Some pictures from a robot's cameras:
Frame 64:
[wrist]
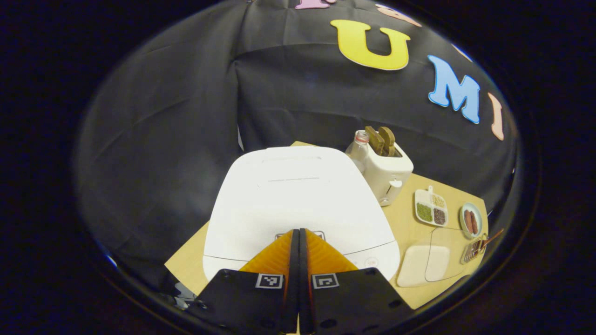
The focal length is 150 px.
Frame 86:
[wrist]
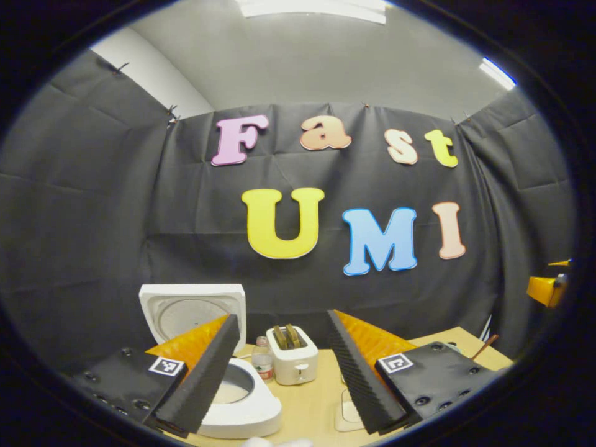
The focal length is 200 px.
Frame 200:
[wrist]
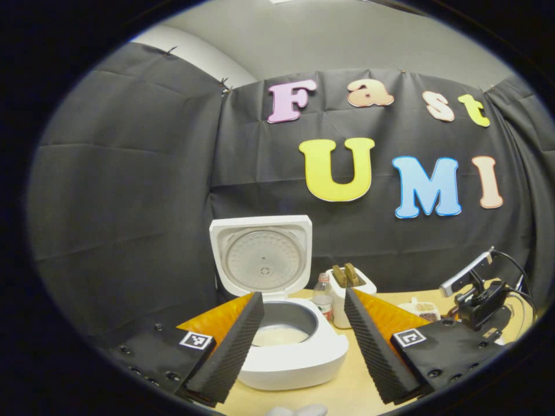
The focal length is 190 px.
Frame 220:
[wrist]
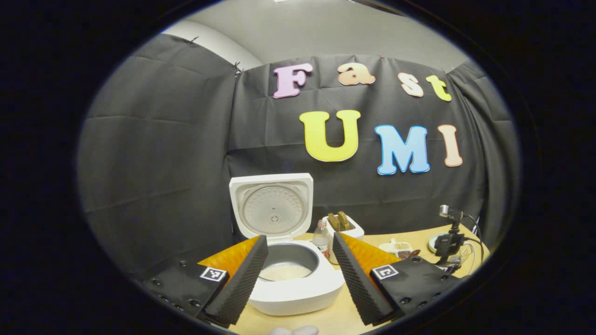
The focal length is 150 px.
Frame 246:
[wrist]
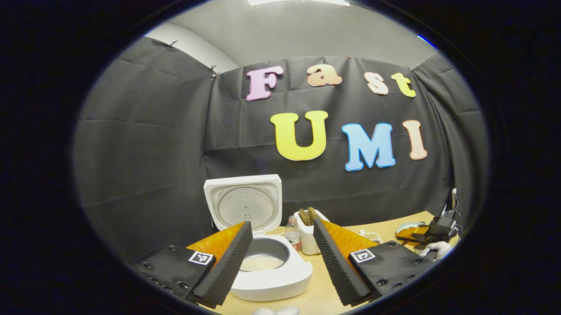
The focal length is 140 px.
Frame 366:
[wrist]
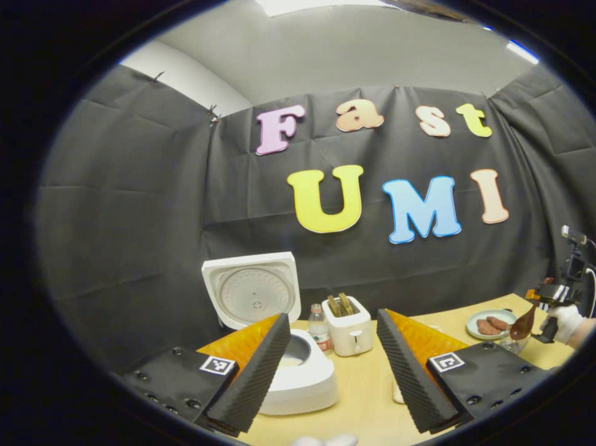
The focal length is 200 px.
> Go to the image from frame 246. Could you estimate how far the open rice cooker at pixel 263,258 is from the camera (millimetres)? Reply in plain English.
433 millimeters, roughly.
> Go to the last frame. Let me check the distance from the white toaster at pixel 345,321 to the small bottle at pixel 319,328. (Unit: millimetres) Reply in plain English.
About 93 millimeters, straight-line.
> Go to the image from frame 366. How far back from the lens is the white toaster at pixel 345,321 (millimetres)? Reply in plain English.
It's about 522 millimeters away.
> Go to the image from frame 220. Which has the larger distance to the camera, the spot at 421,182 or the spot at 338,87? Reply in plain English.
The spot at 338,87.
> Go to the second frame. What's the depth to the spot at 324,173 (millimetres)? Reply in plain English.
Approximately 902 millimeters.
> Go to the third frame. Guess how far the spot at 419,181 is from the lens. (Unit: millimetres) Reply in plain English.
660 millimeters, roughly.
